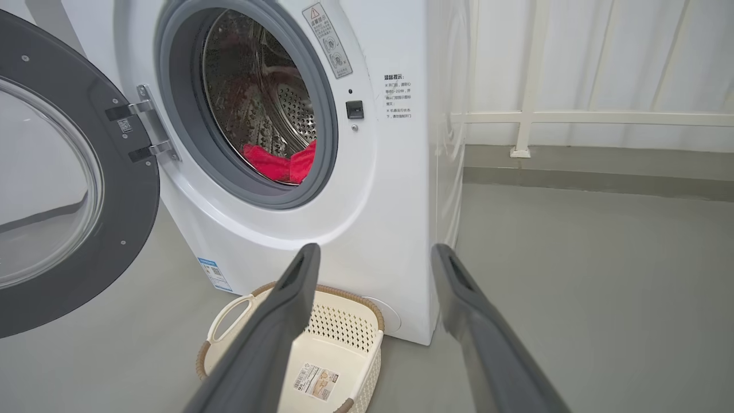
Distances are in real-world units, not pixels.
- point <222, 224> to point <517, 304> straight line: 68.3 cm
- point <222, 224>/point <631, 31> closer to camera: point <222, 224>
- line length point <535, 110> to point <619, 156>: 37.4 cm
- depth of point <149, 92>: 48.5 cm
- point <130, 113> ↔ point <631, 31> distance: 145.3 cm
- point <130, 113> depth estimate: 47.2 cm
